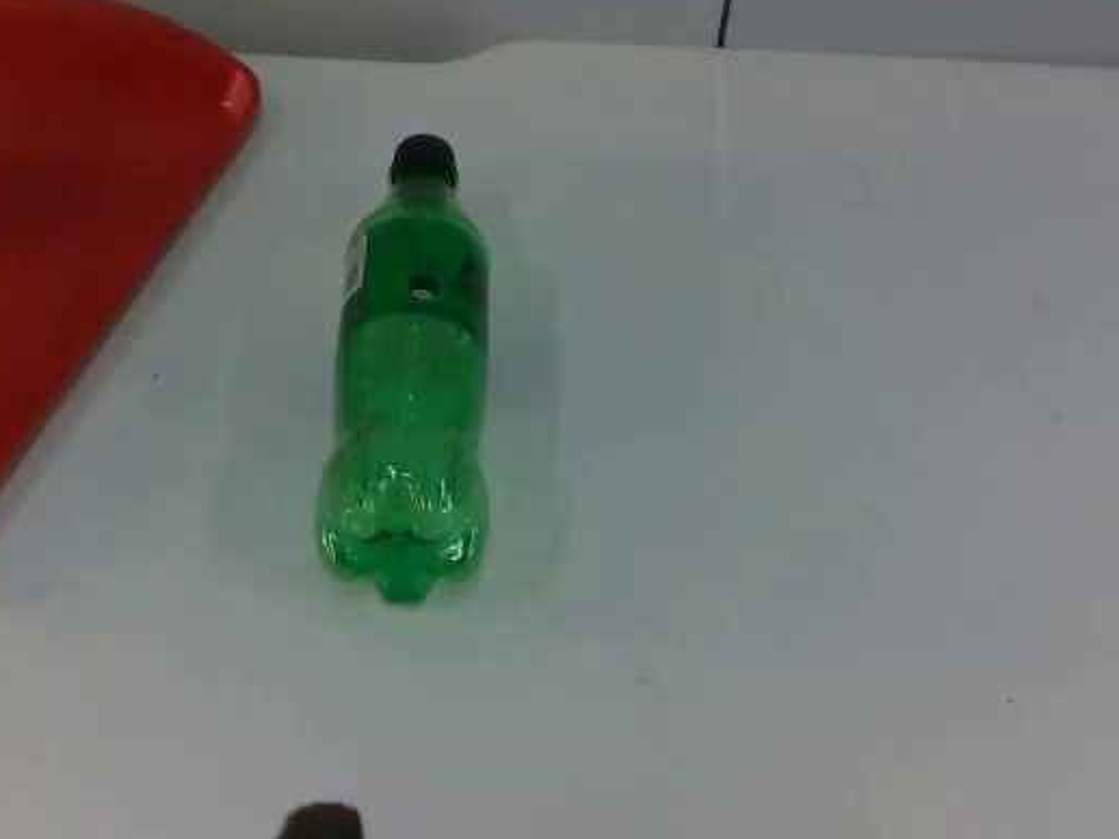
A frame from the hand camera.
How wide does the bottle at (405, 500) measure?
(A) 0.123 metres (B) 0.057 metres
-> B
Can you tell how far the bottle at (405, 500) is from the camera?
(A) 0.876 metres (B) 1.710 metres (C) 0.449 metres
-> C
